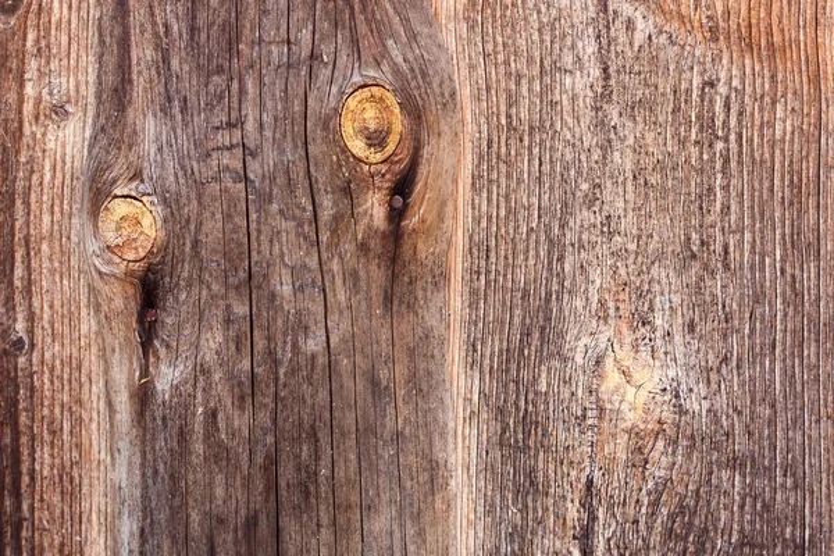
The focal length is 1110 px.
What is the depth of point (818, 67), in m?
0.47
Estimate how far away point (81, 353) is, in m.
0.47
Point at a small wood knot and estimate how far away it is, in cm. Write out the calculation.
Location: (371, 124)
Opposite edges: (371, 85), (373, 163)
Size in the image = √((373 - 371)² + (163 - 85)²) = 78 px
True size ≈ 3.2 cm
Distance from the camera = focal length × true size / size in the image = 1110 × 3.2 / 78 = 45.5 cm
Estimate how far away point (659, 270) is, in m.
0.47
